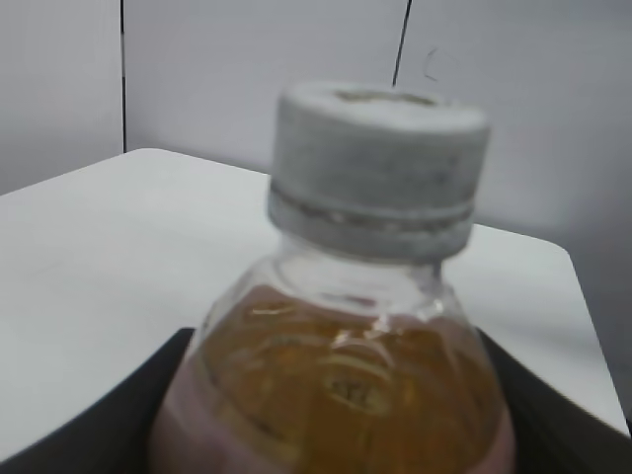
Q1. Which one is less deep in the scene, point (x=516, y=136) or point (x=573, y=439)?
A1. point (x=573, y=439)

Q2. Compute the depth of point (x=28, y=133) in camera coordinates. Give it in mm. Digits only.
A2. 543

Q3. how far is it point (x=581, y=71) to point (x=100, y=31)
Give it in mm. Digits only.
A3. 545

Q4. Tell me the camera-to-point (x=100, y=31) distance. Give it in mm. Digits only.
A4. 595

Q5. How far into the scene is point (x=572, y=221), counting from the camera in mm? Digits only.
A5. 555

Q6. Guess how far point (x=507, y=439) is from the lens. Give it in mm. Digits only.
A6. 87

